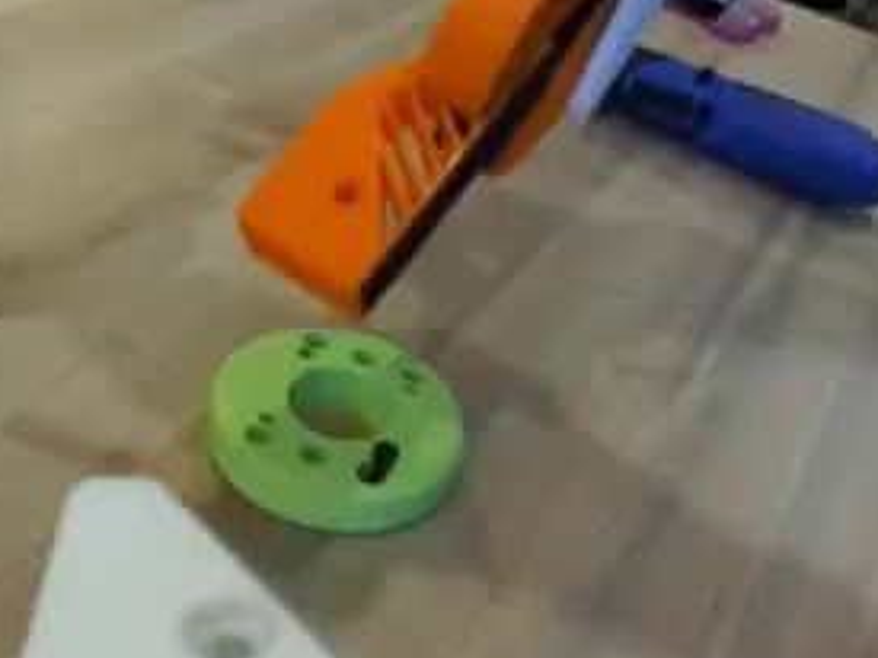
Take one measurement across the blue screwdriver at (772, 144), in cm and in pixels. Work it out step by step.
True size ~ 4.5 cm
Edge pixels: (758, 180), (790, 100)
Size in the image = sqrt((790 - 758)**2 + (180 - 100)**2) = 86 px
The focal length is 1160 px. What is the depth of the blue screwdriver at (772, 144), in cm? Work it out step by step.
Depth = focal length * true size / size in the image = 1160 * 4.5 / 86 = 60.7 cm
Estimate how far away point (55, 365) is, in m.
0.41
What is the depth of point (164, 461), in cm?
38.9
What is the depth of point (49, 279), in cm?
45.5
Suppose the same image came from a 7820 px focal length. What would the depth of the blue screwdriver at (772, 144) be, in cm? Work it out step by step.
Depth = focal length * true size / size in the image = 7820 * 4.5 / 86 = 409.2 cm
